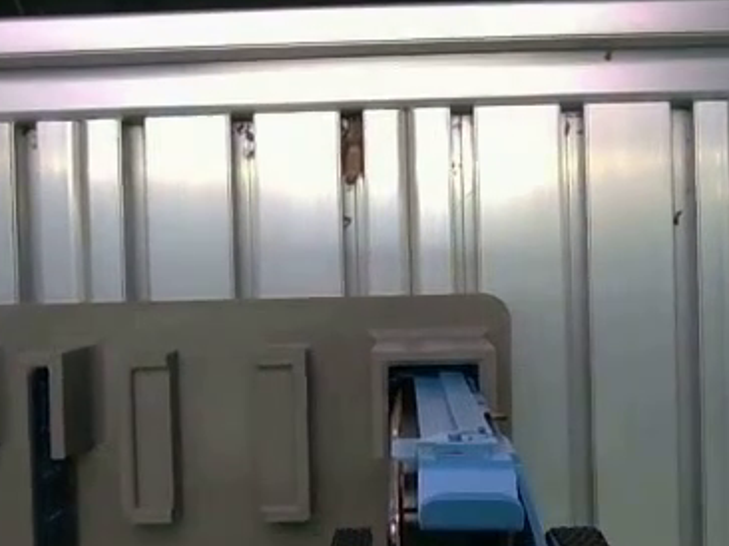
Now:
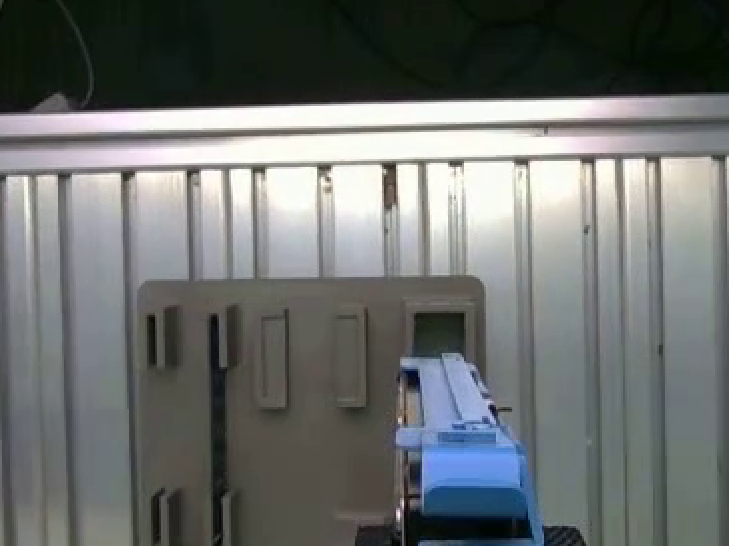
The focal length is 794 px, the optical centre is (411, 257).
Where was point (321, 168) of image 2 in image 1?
[238, 117]
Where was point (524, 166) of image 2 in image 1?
[576, 112]
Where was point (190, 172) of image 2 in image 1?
[20, 124]
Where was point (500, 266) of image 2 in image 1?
[537, 281]
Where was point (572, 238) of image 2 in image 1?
[656, 233]
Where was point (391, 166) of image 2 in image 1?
[354, 112]
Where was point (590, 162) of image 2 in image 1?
[685, 106]
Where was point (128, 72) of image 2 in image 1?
hidden
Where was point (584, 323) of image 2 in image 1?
[676, 375]
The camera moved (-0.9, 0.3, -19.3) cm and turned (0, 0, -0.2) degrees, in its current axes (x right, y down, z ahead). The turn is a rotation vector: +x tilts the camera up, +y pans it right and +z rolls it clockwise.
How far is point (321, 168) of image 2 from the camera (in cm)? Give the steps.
Same point in image 1: (238, 117)
Lens distortion: small
Without the rotation = (238, 117) rotated by (0, 0, 0.2) degrees = (238, 116)
Shift in x = 238 - 321 = -83 px
Pixels from centre = 238 - 411 = -173 px
Depth = (focal length * move right - pixels from centre * move ahead) / shift = (794 * (-0.9) - (-173) * (-19.3)) / (-83) = (-714.6 - 3338.9) / (-83) = -4053.5 / (-83) = 48.8 cm
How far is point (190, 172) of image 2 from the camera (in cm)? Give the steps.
Same point in image 1: (20, 124)
Lens distortion: small
Without the rotation = (20, 124) rotated by (0, 0, 0.2) degrees = (20, 123)
Shift in x = 20 - 190 = -170 px
Pixels from centre = 20 - 411 = -391 px
Depth = (focal length * move right - pixels from centre * move ahead) / shift = (794 * (-0.9) - (-391) * (-19.3)) / (-170) = (-714.6 - 7546.3) / (-170) = -8260.9 / (-170) = 48.6 cm
